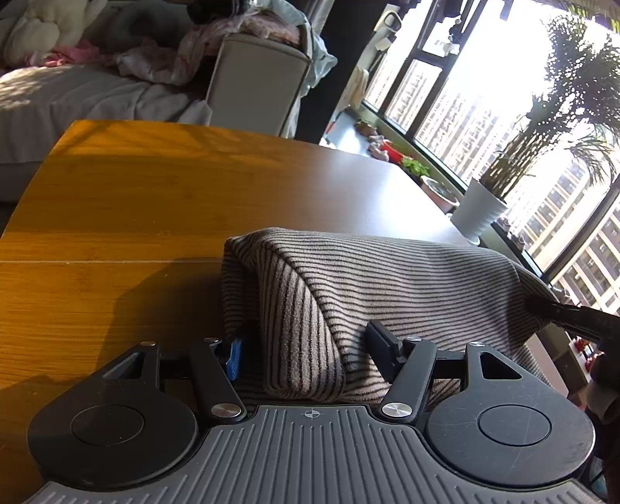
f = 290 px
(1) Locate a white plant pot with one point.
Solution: <478, 210>
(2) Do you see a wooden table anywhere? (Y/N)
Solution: Y
